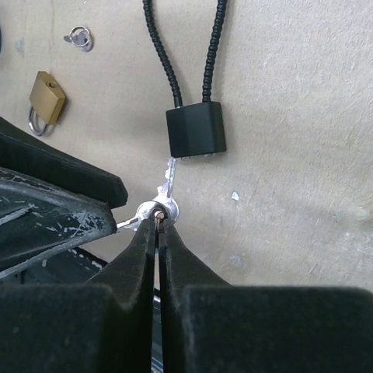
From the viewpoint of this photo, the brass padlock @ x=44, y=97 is 29 cm away.
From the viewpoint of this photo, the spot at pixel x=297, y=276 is 21 cm away.
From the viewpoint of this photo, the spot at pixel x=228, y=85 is 21 cm away.
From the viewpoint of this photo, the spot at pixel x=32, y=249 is 15 cm away.
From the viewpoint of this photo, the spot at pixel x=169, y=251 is 10 cm away.
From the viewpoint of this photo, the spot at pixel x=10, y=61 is 33 cm away.
